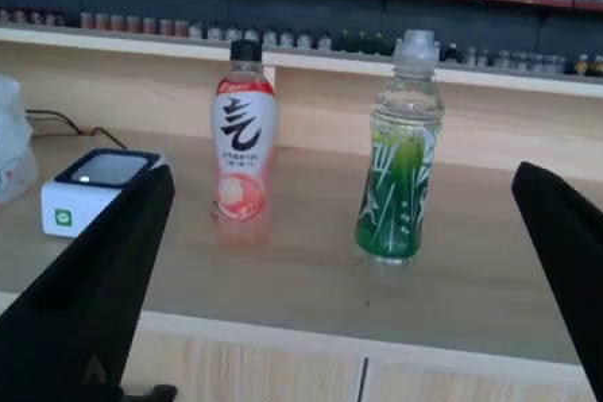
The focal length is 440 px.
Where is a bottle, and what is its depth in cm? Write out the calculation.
Position in the image: (410, 108)
Endpoints: (381, 268), (421, 32)
Apparent size = sqrt((421 - 381)^2 + (268 - 32)^2) = 239 px
Actual size ≈ 23.8 cm
Distance = focal length * actual size / apparent size = 440 * 23.8 / 239 = 43.8 cm
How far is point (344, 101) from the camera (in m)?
0.77
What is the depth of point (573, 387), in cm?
38.1
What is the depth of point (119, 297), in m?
0.09
